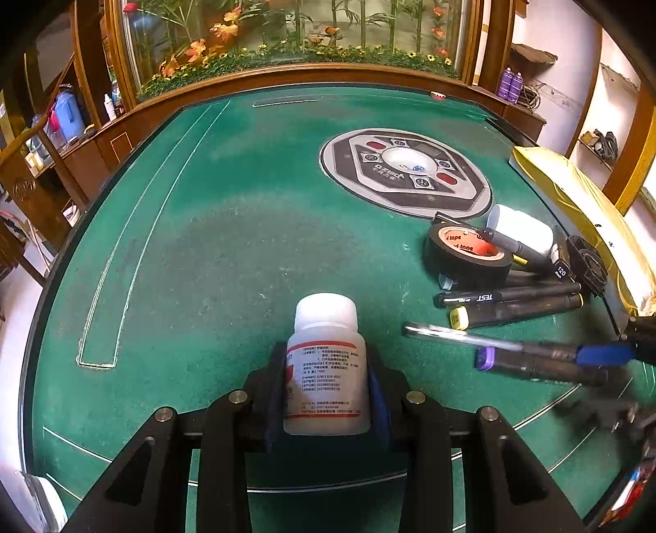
Reading the photo row by row from the top, which of the silver pen at pixel column 458, row 335 or the round control panel at pixel column 405, row 172 would you reach first? Answer: the round control panel
If a visual-servo error is the silver pen at pixel column 458, row 335's pixel position minus the white pill bottle at pixel column 326, row 369's, does the x part of that error point left or right? Answer: right
To guide a person at the camera from the silver pen at pixel column 458, row 335 to the white pill bottle at pixel column 326, row 369, do I say go left or right? Answer: left
A laser rangefinder at the camera fires one pulse that strikes both the silver pen at pixel column 458, row 335 and the round control panel at pixel column 405, row 172. Does the reflection off the silver pen at pixel column 458, row 335 come back earlier? Answer: yes
With one ping from a sonar on the camera, would it pick up the echo off the silver pen at pixel column 458, row 335 before the one off the round control panel at pixel column 405, row 172? Answer: yes
